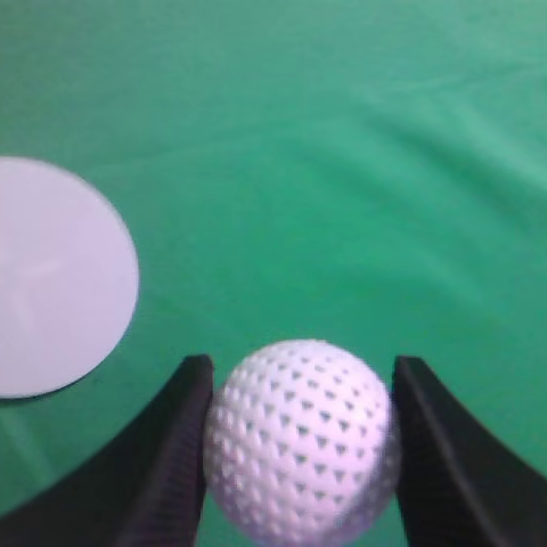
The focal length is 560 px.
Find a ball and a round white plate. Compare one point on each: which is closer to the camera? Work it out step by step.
Ball: pixel (302, 447), depth ≈ 9.3 cm
Round white plate: pixel (37, 272), depth ≈ 27.6 cm
Compare the depths: 9.3 < 27.6
Closer: ball
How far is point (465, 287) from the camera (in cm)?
27.7
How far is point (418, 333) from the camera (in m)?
0.278
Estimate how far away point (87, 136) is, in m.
0.279
